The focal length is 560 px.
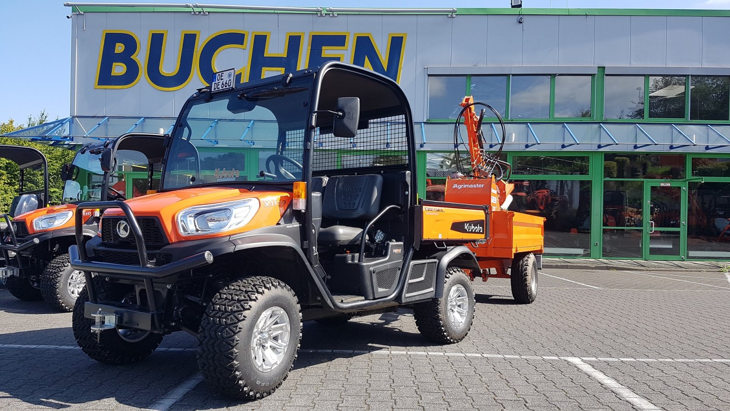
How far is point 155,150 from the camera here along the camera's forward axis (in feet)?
27.0

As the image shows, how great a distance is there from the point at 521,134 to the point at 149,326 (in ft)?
47.9

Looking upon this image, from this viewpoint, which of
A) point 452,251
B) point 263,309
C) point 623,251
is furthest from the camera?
point 623,251

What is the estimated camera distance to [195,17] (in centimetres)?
1733

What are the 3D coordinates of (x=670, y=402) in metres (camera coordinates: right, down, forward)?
(2.26, 1.45, 4.10)

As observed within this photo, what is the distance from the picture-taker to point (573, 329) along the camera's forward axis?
6852 mm

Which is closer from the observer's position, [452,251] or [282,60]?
[452,251]

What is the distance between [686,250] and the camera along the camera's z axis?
1722cm

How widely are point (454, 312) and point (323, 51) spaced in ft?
42.6

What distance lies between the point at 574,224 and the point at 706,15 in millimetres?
7476

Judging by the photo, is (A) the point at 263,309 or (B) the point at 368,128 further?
(B) the point at 368,128

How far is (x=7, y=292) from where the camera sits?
9.67 meters

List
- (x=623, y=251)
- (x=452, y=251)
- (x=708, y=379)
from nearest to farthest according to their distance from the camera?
(x=708, y=379), (x=452, y=251), (x=623, y=251)

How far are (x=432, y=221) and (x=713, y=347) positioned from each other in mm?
3455

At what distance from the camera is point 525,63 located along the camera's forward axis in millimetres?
16938

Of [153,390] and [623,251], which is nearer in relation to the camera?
[153,390]

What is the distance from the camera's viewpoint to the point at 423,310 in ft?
18.6

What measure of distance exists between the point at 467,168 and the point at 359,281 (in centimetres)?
881

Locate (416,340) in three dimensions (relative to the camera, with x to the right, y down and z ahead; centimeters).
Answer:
(57, 148, 612)

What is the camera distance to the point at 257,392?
12.6 ft

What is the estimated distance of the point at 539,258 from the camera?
32.3ft

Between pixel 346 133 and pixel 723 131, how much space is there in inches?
662

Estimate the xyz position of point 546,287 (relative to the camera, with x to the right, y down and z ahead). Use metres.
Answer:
(3.67, 1.66, 11.21)
